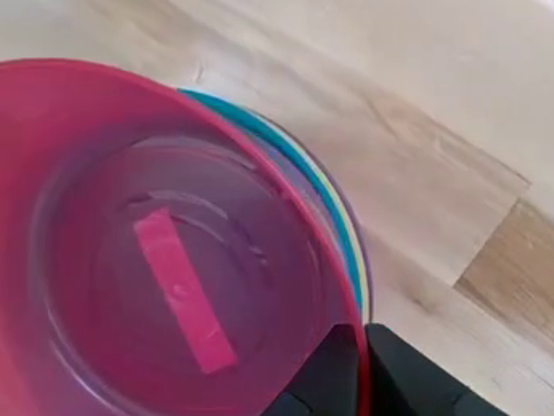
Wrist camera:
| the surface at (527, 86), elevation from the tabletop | 0.0 cm |
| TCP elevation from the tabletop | 7.9 cm |
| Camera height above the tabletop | 18.3 cm |
